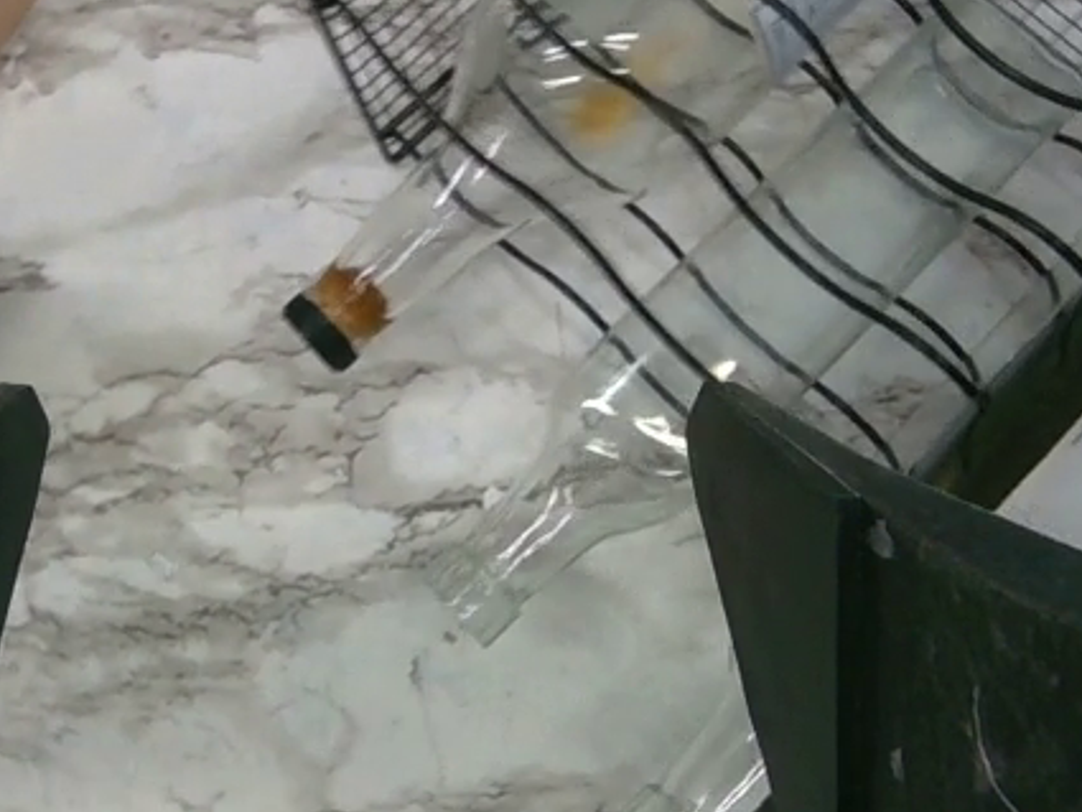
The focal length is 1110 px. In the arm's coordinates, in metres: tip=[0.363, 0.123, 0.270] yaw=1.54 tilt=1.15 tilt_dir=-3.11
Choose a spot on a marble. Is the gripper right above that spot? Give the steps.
Marble: pixel (248, 711)
Spot straight below the gripper: (495, 510)
Offset right in the picture ≈ -0.089 m
Offset up in the picture ≈ -0.069 m
Picture right, in the arm's axes = (cos(yaw), sin(yaw)) = (cos(1.54), sin(1.54)) = (0.031, 1.000)
Picture up, in the arm's axes = (-sin(yaw), cos(yaw)) = (-1.000, 0.031)
Move = offset right * picture right + offset up * picture up = -0.089 * (0.031, 1.000) + (-0.069) * (-1.000, 0.031) = (0.066, -0.091) m
Goal = tip + move = (0.363, 0.123) + (0.066, -0.091) = (0.429, 0.032) m
Distance to move = sqrt(0.066^2 + (-0.091)^2) = 0.112 m
Lined up (within 0.02 m)? 0.112 >= 0.02, so no
